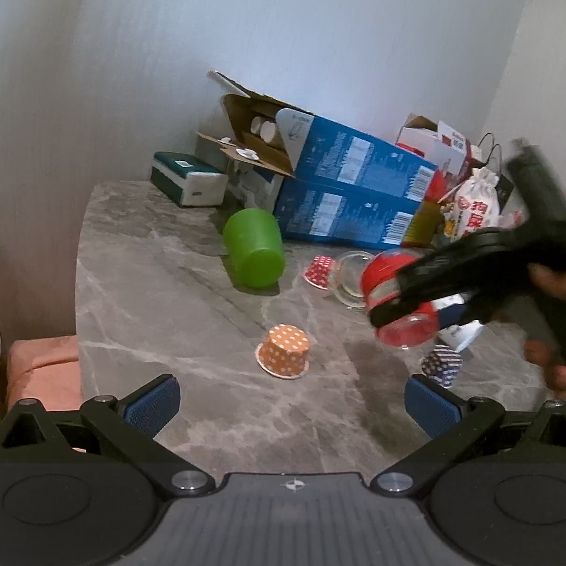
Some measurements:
In the image, the tissue pack is, relative to the orange dotted paper cup at x=285, y=352, on the left.
The navy dotted paper cup at x=443, y=363, as compared with the green cup at x=254, y=247, is found further to the right in the image.
The way the green cup at x=254, y=247 must go, vertically in the frame, to land at the navy dotted paper cup at x=443, y=363 is down.
The vertical direction in the picture that takes the navy dotted paper cup at x=443, y=363 to the tissue pack is up.
the on-screen vertical direction for getting the green cup at x=254, y=247 to the orange dotted paper cup at x=285, y=352 is down
